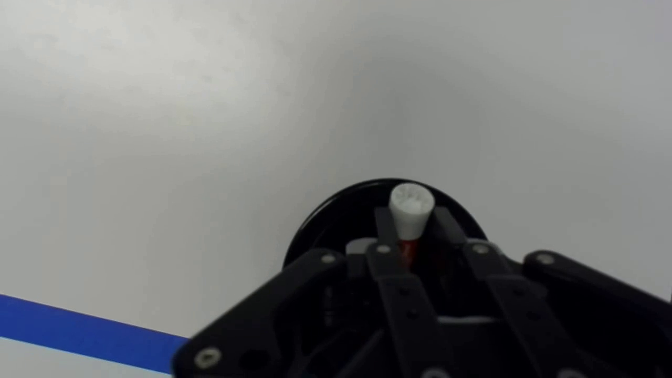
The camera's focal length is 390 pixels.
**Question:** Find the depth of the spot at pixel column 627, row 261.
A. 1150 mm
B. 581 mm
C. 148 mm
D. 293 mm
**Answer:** D

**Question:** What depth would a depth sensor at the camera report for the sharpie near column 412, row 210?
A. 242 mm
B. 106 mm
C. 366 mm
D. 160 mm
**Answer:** D

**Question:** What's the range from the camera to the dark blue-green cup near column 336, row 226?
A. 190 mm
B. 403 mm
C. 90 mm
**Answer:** A

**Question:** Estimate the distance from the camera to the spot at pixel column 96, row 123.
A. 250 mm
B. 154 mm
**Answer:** A

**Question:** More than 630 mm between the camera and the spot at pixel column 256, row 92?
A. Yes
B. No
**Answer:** B

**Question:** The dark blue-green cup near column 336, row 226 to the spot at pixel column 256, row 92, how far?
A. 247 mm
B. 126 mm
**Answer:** B

